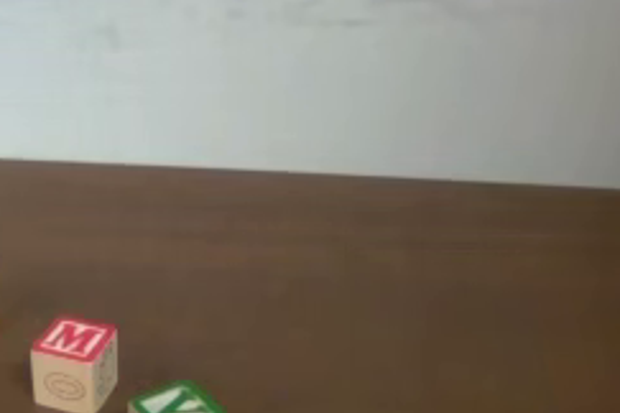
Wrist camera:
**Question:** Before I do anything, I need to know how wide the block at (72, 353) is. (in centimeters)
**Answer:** roughly 3.8 cm

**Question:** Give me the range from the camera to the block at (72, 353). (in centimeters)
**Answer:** roughly 37.1 cm

